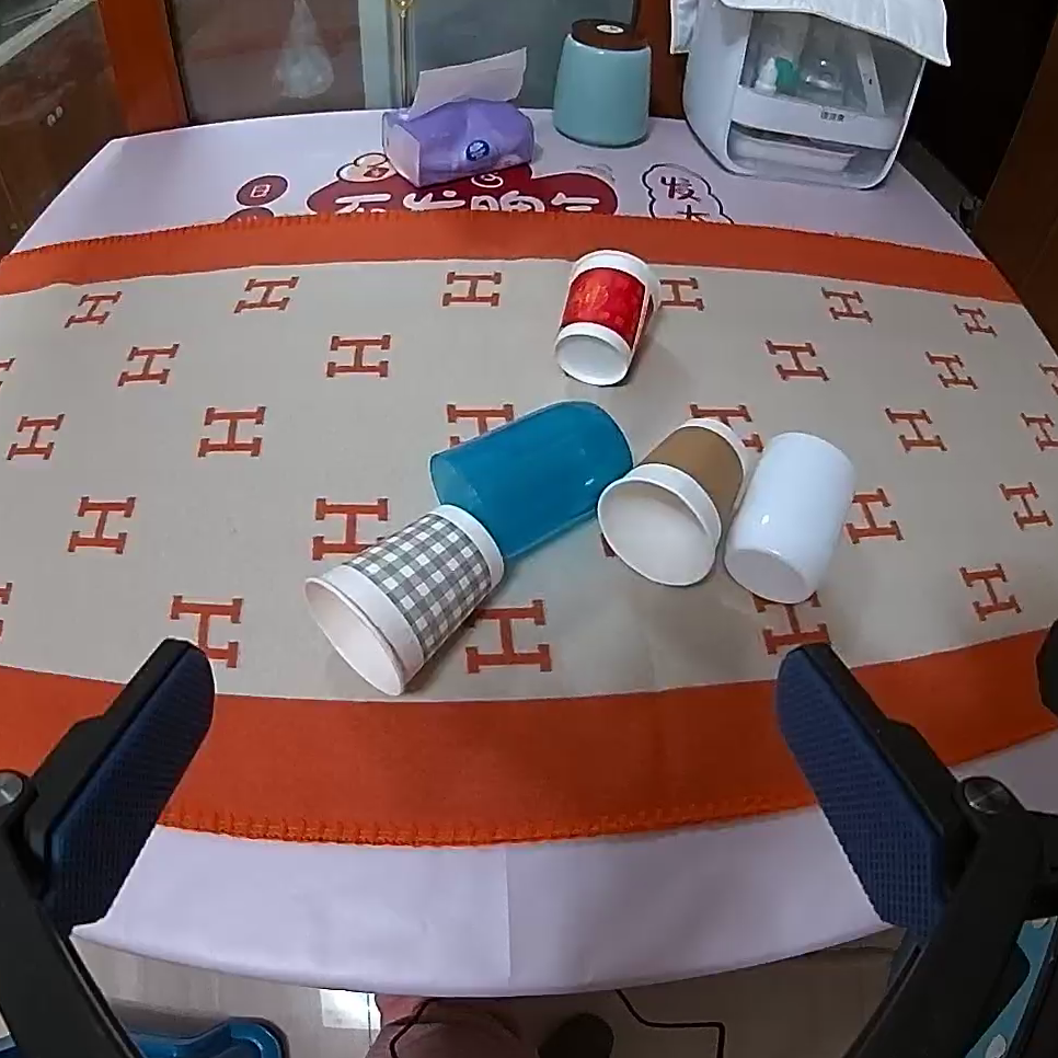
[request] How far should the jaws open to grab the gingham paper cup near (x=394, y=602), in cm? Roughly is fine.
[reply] Approx. 6 cm.
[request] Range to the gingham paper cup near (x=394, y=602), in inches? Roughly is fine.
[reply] Approx. 12 in.
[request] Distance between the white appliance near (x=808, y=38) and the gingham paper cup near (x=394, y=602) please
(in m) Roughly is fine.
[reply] Approx. 0.69 m.
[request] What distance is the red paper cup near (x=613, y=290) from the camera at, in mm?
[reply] Approx. 446 mm.
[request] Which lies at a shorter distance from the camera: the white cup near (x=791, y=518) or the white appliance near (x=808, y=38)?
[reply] The white cup.
